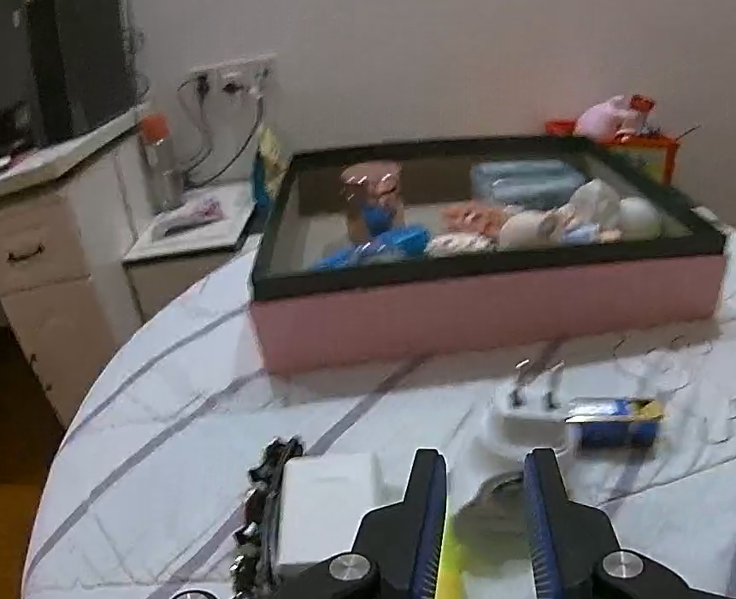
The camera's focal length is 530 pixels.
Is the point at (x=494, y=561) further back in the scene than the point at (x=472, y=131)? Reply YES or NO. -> NO.
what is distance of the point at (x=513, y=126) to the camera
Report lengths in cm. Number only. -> 135.9
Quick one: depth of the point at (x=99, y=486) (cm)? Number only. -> 22.0
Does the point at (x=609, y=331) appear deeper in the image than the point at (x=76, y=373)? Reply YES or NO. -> NO.
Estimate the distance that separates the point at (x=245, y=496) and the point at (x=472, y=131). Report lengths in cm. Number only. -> 132.1
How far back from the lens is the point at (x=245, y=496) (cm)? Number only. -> 21.0
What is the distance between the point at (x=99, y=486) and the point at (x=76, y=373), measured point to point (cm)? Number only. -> 106.7
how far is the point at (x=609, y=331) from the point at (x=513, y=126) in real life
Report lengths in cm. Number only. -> 121.5
